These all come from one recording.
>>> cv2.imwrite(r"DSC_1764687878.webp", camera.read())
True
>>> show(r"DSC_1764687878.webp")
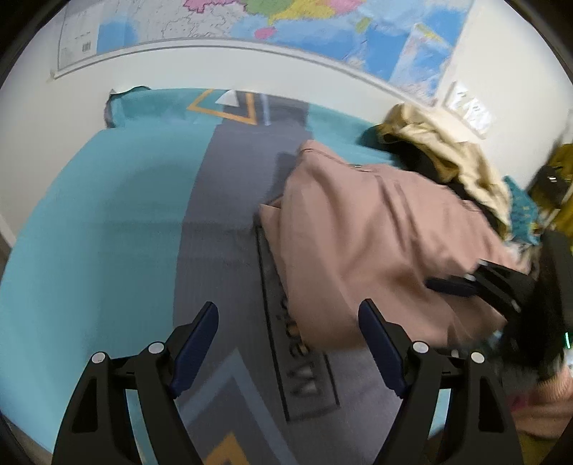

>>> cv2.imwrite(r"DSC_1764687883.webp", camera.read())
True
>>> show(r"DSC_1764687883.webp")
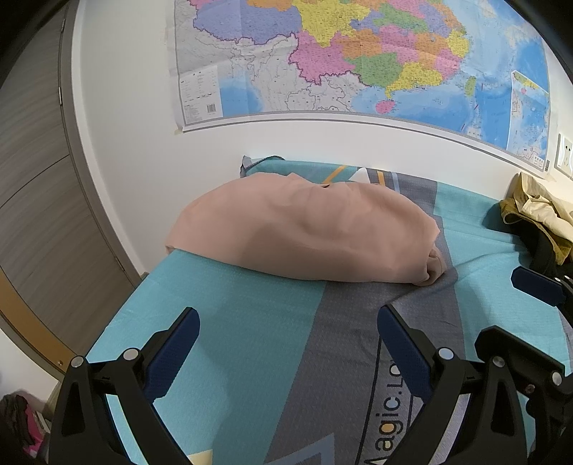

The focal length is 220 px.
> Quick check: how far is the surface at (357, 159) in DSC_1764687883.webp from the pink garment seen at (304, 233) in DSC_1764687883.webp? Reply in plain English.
The estimated distance from the pink garment seen at (304, 233) in DSC_1764687883.webp to the surface at (357, 159) in DSC_1764687883.webp is 25.5 cm.
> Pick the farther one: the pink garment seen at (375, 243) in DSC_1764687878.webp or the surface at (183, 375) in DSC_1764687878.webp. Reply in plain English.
Between the pink garment seen at (375, 243) in DSC_1764687878.webp and the surface at (183, 375) in DSC_1764687878.webp, the more distant from the lens is the pink garment seen at (375, 243) in DSC_1764687878.webp.
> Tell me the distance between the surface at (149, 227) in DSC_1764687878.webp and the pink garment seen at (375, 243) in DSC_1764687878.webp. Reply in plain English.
Going straight from the surface at (149, 227) in DSC_1764687878.webp to the pink garment seen at (375, 243) in DSC_1764687878.webp covers 19.0 cm.
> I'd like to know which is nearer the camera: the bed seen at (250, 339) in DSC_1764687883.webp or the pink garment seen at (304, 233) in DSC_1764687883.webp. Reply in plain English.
Of the bed seen at (250, 339) in DSC_1764687883.webp and the pink garment seen at (304, 233) in DSC_1764687883.webp, the shallower in depth is the bed.
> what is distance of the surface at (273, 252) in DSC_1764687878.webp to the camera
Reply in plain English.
The estimated depth of the surface at (273, 252) in DSC_1764687878.webp from the camera is 17.7 cm.
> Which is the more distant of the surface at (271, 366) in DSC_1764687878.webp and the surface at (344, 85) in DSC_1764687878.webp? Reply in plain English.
Of the surface at (271, 366) in DSC_1764687878.webp and the surface at (344, 85) in DSC_1764687878.webp, the one with the larger depth is the surface at (344, 85) in DSC_1764687878.webp.
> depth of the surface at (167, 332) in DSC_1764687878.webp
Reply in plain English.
The surface at (167, 332) in DSC_1764687878.webp is at a depth of 12.3 cm.
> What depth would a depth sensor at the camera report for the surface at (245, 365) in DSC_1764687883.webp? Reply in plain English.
The distance between the lens and the surface at (245, 365) in DSC_1764687883.webp is 17.3 cm.
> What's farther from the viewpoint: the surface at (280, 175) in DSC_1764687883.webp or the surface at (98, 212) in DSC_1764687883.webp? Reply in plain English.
Between the surface at (280, 175) in DSC_1764687883.webp and the surface at (98, 212) in DSC_1764687883.webp, the greater distance from the camera belongs to the surface at (98, 212) in DSC_1764687883.webp.
